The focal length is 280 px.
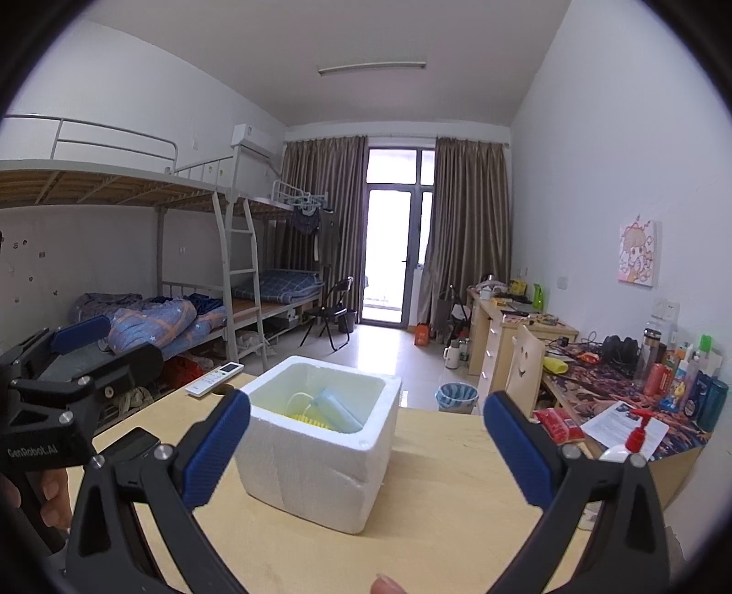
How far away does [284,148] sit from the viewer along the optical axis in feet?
12.26

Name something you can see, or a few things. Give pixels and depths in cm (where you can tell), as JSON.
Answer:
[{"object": "red-topped pump bottle", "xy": [633, 433]}, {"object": "red packet", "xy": [557, 423], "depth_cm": 45.5}, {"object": "light wooden table", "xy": [438, 493], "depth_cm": 34.6}, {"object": "white foam box", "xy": [316, 462], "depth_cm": 25.0}, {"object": "white remote", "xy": [214, 378], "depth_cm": 60.3}]

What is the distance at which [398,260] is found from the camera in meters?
3.84

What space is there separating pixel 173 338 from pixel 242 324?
29.62 inches

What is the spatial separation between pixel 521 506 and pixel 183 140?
341.3cm

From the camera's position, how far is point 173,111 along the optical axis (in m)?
1.73

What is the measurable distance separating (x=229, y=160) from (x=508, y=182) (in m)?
3.60

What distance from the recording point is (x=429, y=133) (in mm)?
3274

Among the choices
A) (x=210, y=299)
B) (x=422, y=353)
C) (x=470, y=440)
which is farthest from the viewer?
(x=422, y=353)

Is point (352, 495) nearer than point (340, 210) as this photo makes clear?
Yes

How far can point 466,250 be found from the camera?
3.39 meters

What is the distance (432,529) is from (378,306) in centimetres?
374.9

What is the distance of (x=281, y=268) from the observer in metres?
4.07

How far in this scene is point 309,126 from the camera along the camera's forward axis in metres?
3.62

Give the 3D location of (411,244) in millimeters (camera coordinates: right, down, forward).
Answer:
(607, -920, 3738)

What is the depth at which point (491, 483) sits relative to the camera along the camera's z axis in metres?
0.36

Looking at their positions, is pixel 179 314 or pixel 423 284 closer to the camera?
pixel 179 314

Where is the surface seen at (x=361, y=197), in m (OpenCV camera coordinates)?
(-0.076, -1.573, 3.643)
